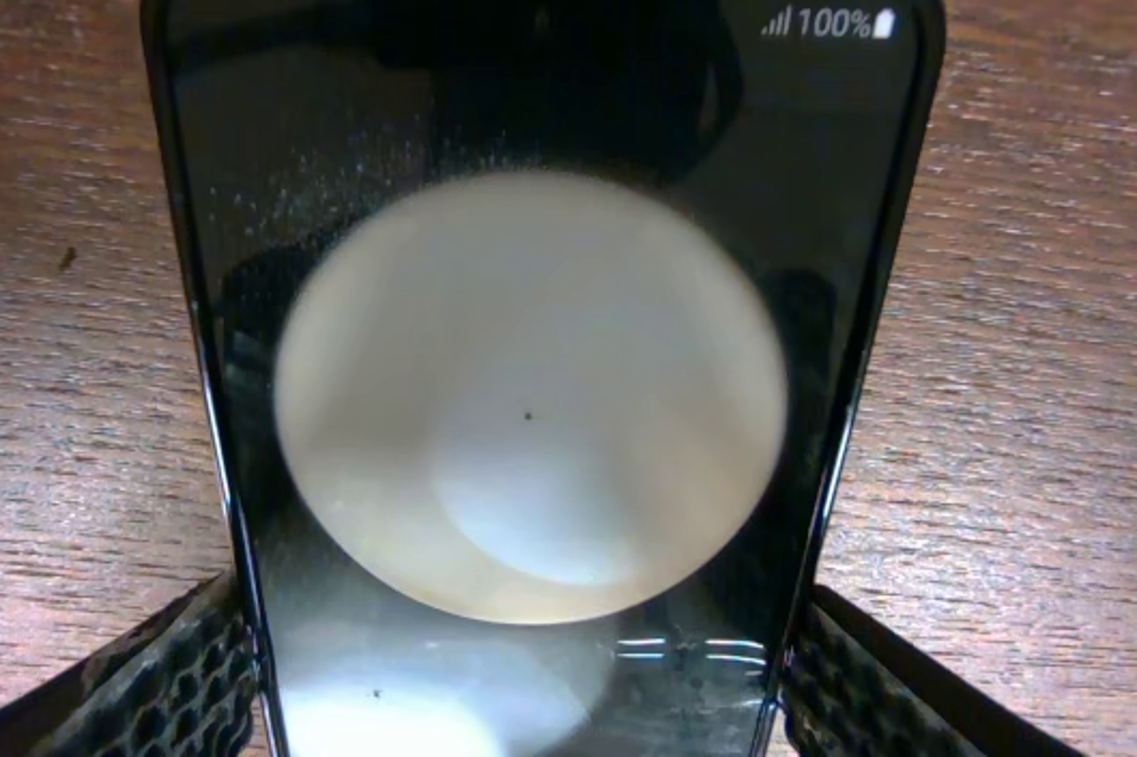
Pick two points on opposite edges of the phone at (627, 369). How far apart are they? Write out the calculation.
Real size ~ 7.3 cm
Opposite edges: (203, 369), (862, 369)
Size in the image = 862 - 203 = 659 px
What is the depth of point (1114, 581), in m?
0.096
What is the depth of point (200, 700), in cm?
7.9
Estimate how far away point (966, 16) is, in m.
0.068
